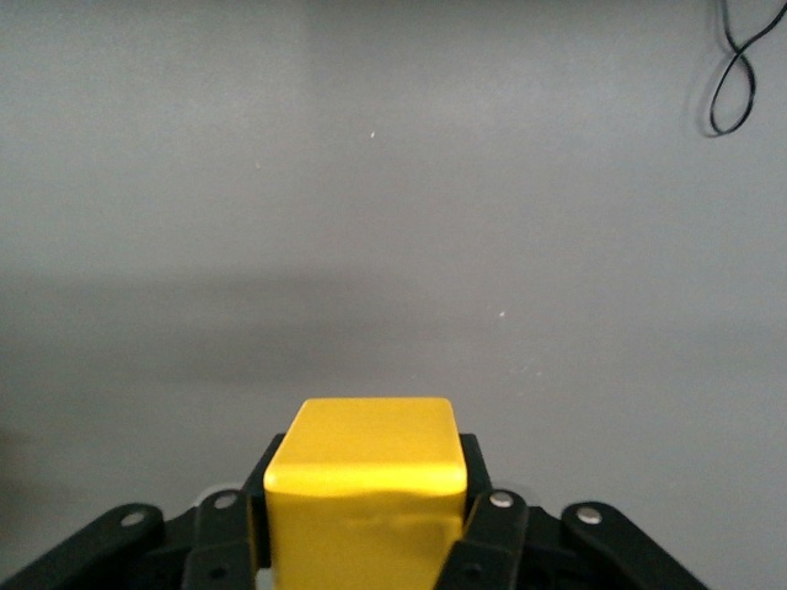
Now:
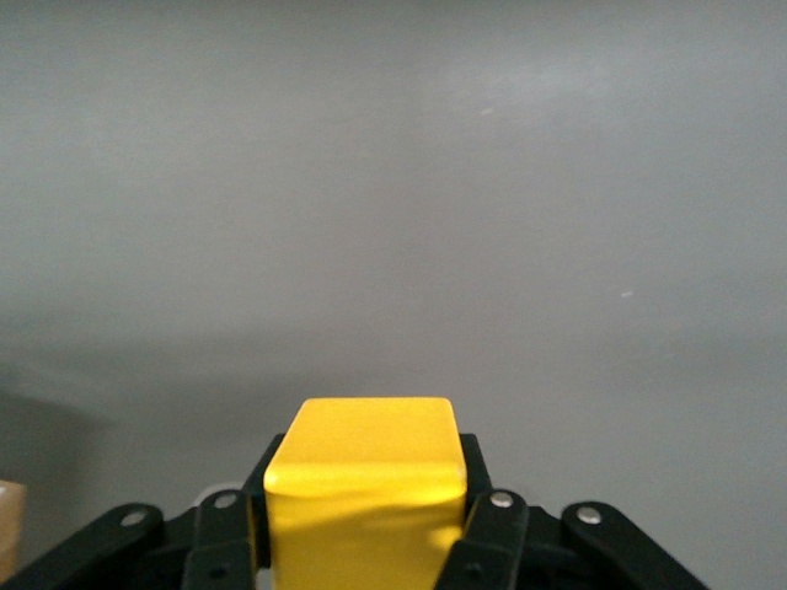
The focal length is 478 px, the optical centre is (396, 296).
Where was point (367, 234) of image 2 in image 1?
[262, 241]
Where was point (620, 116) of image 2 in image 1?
[502, 149]
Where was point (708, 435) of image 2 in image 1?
[576, 448]
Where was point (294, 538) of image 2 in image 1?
moved
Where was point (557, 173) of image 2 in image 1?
[441, 199]
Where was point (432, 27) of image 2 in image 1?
[324, 53]
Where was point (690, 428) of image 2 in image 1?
[559, 440]
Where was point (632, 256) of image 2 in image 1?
[510, 281]
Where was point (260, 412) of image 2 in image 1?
[166, 392]
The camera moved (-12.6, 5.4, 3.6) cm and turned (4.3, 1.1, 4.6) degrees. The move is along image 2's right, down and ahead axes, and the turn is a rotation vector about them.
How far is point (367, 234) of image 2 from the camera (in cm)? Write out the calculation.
Same point in image 1: (262, 241)
Lens distortion: small
Without the rotation = (262, 241) rotated by (-4.3, -1.1, -4.6) degrees = (250, 288)
Disparity in x = 250 − 367 = -117 px
Pixels from centre = 250 − 396 = -146 px
Depth = (focal length × move right − pixels from centre × move ahead) ÷ disparity = (478 × (-12.6) − (-146) × 3.6) ÷ (-117) = (-6022.8 − (-525.6)) ÷ (-117) = -5497.2 ÷ (-117) = 47.0 cm
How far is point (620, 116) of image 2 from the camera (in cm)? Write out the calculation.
Same point in image 1: (502, 149)
Lens distortion: small
Without the rotation = (502, 149) rotated by (-4.3, -1.1, -4.6) degrees = (480, 180)
Disparity in x = 480 − 620 = -140 px
Pixels from centre = 480 − 396 = 84 px
Depth = (focal length × move right − pixels from centre × move ahead) ÷ disparity = (478 × (-12.6) − 84 × 3.6) ÷ (-140) = (-6022.8 − 302.4) ÷ (-140) = -6325.2 ÷ (-140) = 45.2 cm
